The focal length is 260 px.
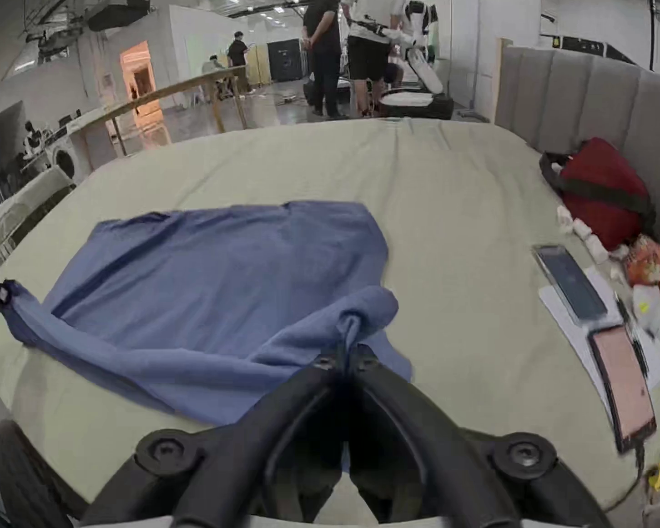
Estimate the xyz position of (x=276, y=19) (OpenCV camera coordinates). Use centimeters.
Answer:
(-164.5, -659.2, 482.1)

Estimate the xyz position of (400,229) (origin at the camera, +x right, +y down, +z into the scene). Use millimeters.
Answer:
(106, -51, 377)

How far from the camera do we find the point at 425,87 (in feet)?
6.402

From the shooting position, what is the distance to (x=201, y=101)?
540.6cm

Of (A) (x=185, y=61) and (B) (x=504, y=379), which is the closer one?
(B) (x=504, y=379)

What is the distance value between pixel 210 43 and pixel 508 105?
26.809 ft

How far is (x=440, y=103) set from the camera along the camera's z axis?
1.858 meters

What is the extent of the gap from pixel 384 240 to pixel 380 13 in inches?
90.62

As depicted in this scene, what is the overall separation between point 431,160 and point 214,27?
8317mm

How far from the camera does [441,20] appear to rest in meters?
2.357

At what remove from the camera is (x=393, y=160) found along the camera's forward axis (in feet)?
1.861

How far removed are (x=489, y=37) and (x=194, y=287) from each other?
3.334 meters

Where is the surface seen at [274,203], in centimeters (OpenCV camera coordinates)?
(-10.4, -11.1, 46.7)

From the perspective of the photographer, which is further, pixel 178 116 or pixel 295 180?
pixel 178 116

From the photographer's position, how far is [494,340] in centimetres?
23.3

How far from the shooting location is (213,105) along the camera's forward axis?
152.2 centimetres

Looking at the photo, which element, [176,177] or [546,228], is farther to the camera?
[176,177]

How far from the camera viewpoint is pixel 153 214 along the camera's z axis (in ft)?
1.485

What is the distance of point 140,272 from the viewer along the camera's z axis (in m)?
0.354

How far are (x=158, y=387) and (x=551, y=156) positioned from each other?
836 millimetres

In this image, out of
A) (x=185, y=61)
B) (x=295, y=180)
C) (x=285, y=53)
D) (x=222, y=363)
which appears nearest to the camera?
(x=222, y=363)

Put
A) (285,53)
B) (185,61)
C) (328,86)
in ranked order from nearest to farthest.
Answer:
(328,86), (185,61), (285,53)

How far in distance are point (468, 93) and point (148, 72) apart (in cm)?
784.1
